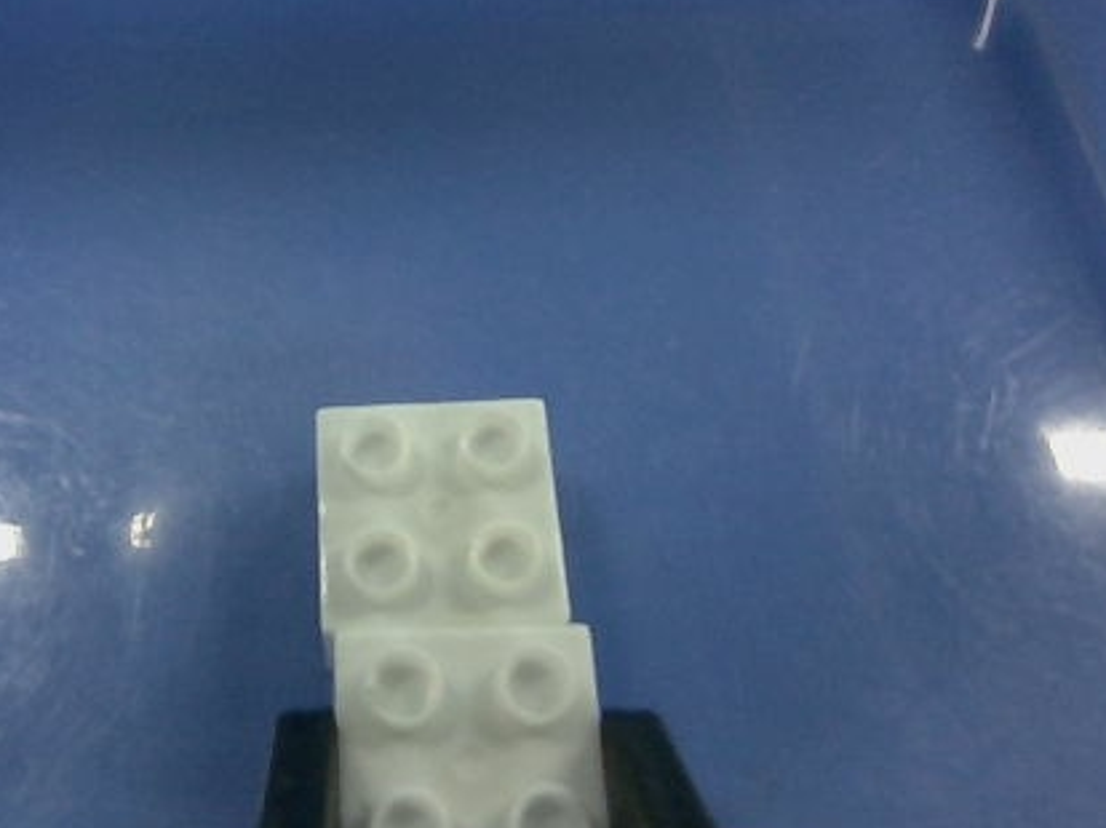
The estimated distance from the block at (439, 530) to the tray at (741, 94) is 11.1cm.
